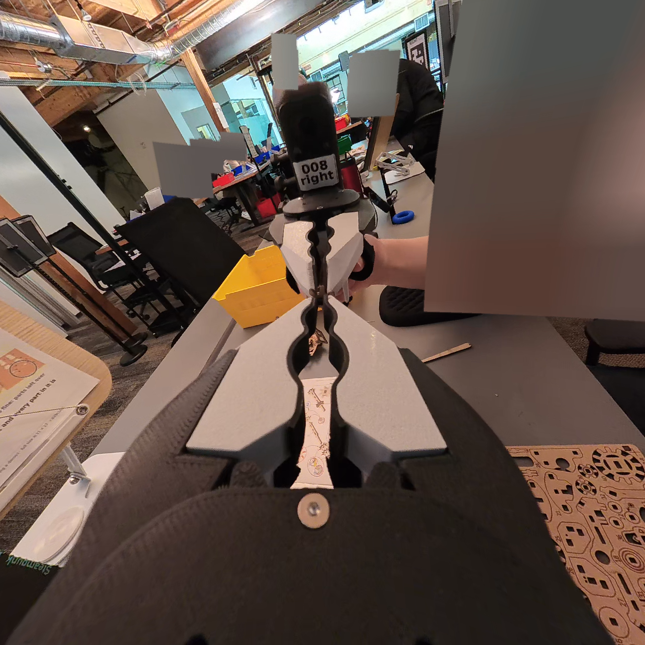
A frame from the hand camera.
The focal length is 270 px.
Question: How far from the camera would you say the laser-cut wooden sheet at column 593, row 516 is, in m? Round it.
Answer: 0.21 m

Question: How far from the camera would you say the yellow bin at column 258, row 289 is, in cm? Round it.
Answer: 55 cm

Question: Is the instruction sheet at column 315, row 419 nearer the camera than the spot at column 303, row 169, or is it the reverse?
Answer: the spot at column 303, row 169

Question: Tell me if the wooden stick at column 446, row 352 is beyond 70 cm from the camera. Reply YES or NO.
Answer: NO

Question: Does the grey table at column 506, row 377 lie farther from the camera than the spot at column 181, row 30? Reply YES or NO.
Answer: NO

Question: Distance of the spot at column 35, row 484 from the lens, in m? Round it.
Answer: 1.61 m

